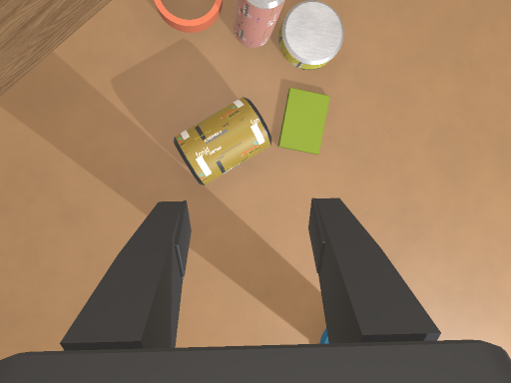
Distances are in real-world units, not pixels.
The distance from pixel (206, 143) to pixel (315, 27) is 218 mm.
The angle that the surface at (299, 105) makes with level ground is 0°.
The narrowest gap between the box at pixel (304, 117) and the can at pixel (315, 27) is 30 mm.
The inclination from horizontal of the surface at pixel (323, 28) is 0°.
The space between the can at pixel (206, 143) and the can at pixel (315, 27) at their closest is 86 mm.
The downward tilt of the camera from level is 83°.
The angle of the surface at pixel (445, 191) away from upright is 90°.
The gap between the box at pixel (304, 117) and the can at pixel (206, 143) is 21 mm.
